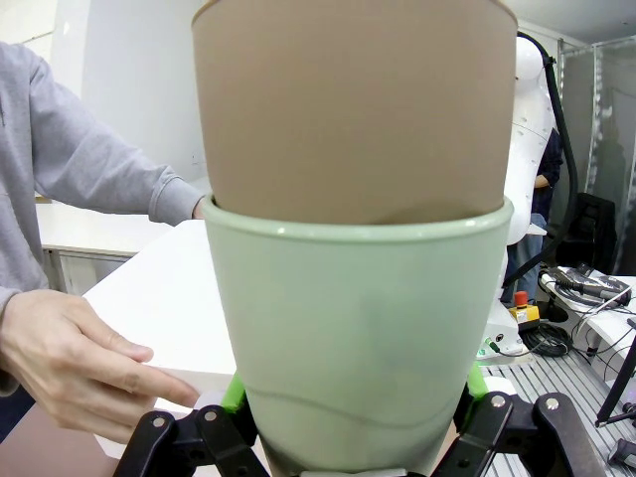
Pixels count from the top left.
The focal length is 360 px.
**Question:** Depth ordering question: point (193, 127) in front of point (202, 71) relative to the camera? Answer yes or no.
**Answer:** No.

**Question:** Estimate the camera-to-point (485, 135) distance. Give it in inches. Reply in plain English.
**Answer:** Around 2.5 in.

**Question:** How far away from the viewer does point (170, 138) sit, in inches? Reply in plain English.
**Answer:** The depth is 104.8 in.

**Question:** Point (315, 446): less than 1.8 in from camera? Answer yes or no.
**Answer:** No.

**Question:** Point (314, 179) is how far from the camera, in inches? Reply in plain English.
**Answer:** 2.5 in from the camera.

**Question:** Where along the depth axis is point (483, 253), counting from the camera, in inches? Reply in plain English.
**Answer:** Roughly 2.7 in from the viewpoint.

